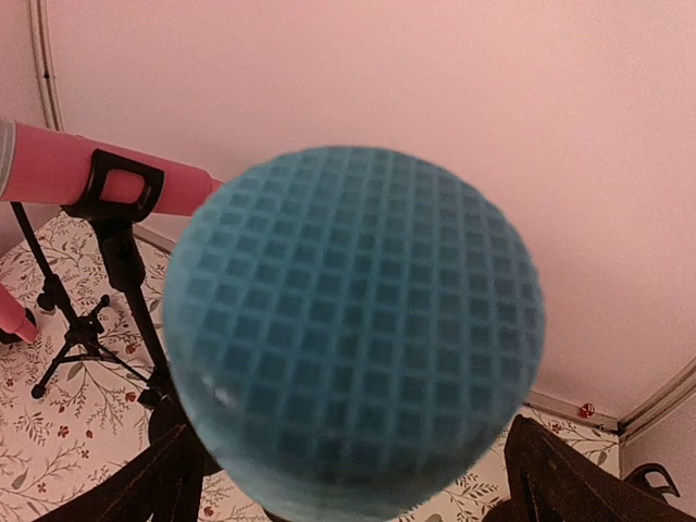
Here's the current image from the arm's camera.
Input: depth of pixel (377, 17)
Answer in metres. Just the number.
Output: 0.294
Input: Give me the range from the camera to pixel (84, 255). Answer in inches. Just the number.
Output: 21.3
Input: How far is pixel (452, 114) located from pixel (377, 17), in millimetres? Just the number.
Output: 117
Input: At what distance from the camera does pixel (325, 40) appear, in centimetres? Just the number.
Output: 32.4
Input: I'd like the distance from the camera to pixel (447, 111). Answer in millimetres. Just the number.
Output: 325
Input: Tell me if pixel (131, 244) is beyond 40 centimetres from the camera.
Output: No
